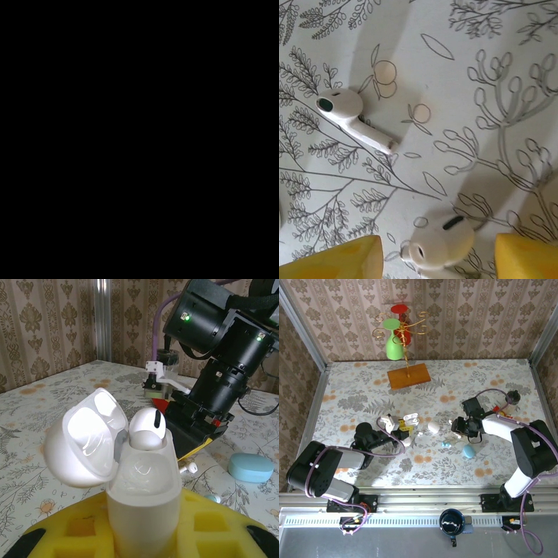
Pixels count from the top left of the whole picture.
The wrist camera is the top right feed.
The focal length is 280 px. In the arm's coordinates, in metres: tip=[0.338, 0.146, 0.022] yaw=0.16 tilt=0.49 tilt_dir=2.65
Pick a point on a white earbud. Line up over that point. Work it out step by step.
White earbud: at (352, 113)
Going straight down, the gripper lands at: (438, 248)
Offset right in the picture ≈ -0.031 m
Offset up in the picture ≈ 0.046 m
Picture right, in the arm's axes = (cos(yaw), sin(yaw)) = (cos(0.16), sin(0.16)) = (0.987, 0.159)
Picture up, in the arm's axes = (-sin(yaw), cos(yaw)) = (-0.159, 0.987)
Move = offset right × picture right + offset up × picture up = -0.031 × (0.987, 0.159) + 0.046 × (-0.159, 0.987) = (-0.038, 0.040) m
New position = tip + move = (0.338, 0.146) + (-0.038, 0.040) = (0.300, 0.186) m
Length of the move = √((-0.038)² + 0.040²) = 0.055 m
Already lined up (within 0.02 m)? 0.055 ≥ 0.02, so no
